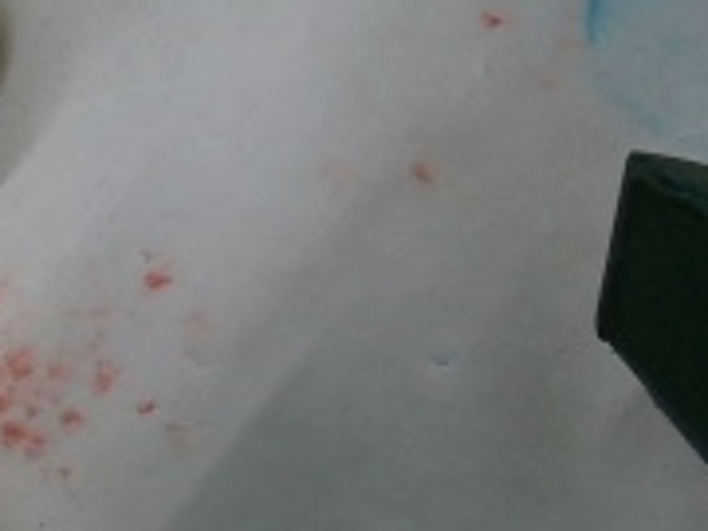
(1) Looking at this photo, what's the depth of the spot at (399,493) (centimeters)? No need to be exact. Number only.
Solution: 12
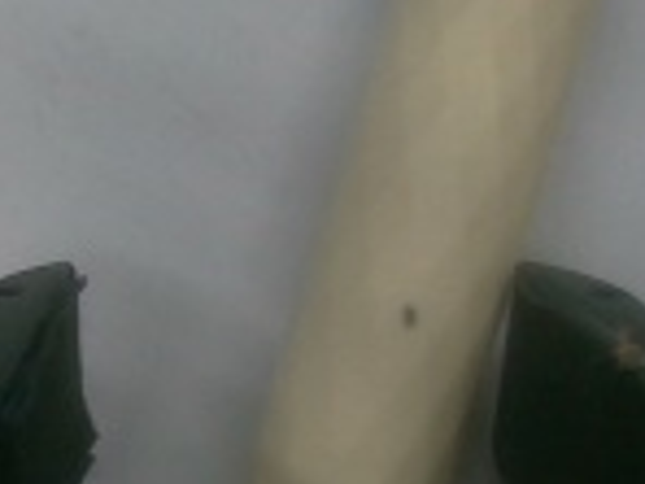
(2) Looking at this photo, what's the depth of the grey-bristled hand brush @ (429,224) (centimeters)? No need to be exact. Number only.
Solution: 9
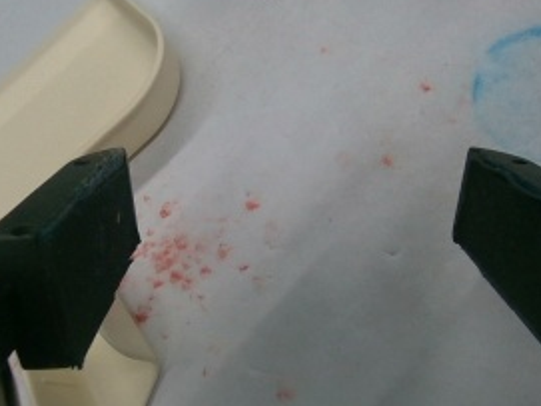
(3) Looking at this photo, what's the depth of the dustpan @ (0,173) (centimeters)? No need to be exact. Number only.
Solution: 19
